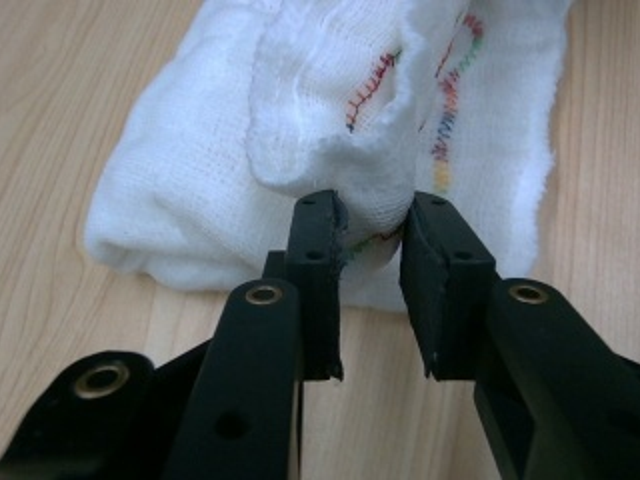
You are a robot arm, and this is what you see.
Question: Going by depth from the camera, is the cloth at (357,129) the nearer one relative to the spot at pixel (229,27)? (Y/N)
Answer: Y

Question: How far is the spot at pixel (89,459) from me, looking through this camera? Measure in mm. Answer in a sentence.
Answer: The z-distance from the camera to the spot at pixel (89,459) is 48 mm.

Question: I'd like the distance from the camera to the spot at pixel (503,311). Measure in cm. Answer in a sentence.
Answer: The spot at pixel (503,311) has a depth from the camera of 6.3 cm.

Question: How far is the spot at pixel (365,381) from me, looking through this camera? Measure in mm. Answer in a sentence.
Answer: Seen from the camera, the spot at pixel (365,381) lies at a depth of 127 mm.

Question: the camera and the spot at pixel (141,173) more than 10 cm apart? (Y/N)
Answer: Y

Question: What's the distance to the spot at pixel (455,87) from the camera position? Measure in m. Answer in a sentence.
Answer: The estimated depth of the spot at pixel (455,87) from the camera is 0.147 m.

